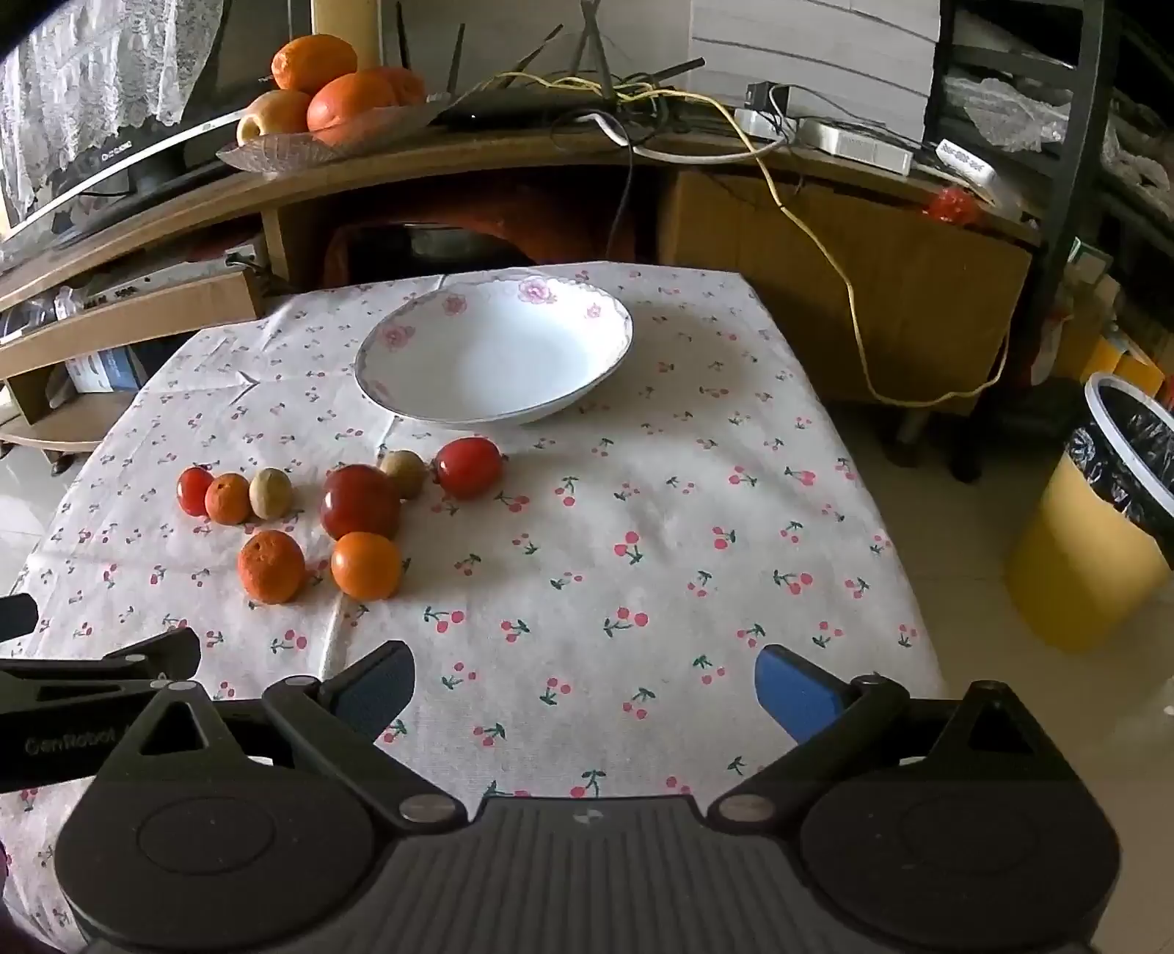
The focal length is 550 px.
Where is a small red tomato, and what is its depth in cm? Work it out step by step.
Pixel: (470, 461)
Edge pixels: (437, 477), (500, 456)
Apparent size = √((500 - 437)² + (477 - 456)²) = 66 px
Actual size ≈ 3.5 cm
Distance = focal length · actual size / apparent size = 550 · 3.5 / 66 = 29.2 cm
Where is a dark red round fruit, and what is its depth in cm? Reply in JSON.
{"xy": [360, 498], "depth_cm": 24.6}
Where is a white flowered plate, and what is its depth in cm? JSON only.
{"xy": [515, 346], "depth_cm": 37.7}
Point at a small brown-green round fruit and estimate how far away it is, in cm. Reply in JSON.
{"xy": [405, 468], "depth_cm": 28.0}
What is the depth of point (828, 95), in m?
0.580
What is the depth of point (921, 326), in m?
0.512
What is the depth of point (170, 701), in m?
0.060
